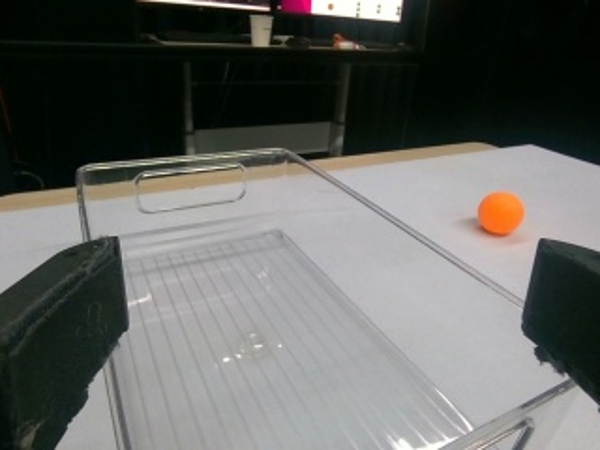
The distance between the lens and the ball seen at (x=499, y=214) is 15 inches.
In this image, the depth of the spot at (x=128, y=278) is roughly 12 inches.
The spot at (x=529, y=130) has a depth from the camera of 38 inches.
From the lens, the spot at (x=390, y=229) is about 9 inches away.
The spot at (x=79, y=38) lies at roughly 49 inches from the camera.
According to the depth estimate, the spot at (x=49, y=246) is 13 inches from the camera.
